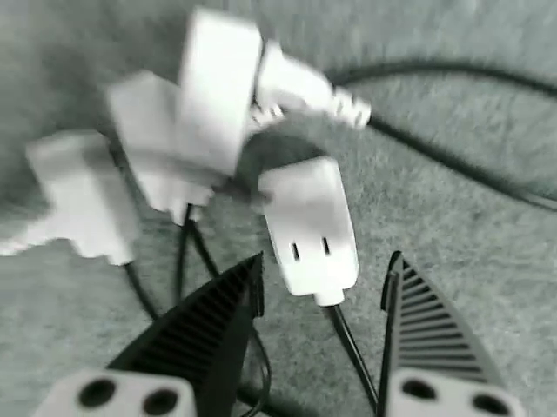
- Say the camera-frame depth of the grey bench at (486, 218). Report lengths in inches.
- Its depth is about 5.8 inches.
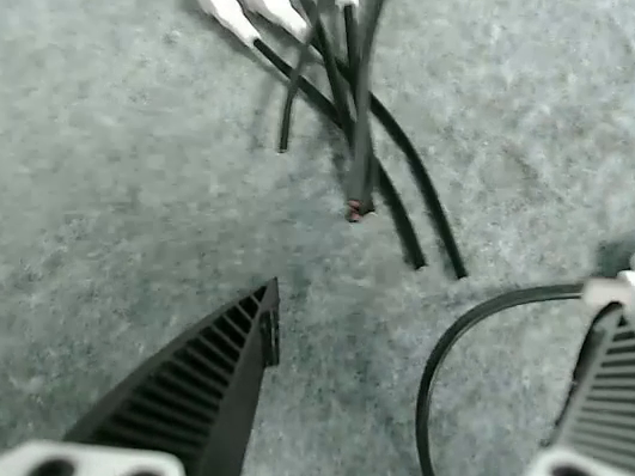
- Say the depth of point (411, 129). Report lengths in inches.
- Its depth is about 8.8 inches.
